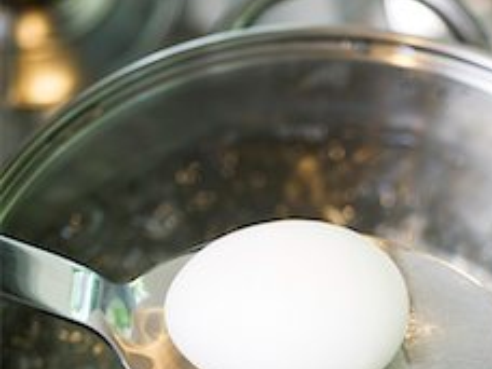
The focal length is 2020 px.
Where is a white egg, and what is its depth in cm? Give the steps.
Location: (290, 309)
Opposite edges: (165, 311), (408, 309)
Apparent span = √((408 − 165)² + (311 − 309)²) = 243 px
Real span ≈ 6.2 cm
Depth = focal length × real span / apparent span = 2020 × 6.2 / 243 = 51.5 cm
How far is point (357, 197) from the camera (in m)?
0.642
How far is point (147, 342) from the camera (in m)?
0.534
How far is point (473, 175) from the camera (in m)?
0.641
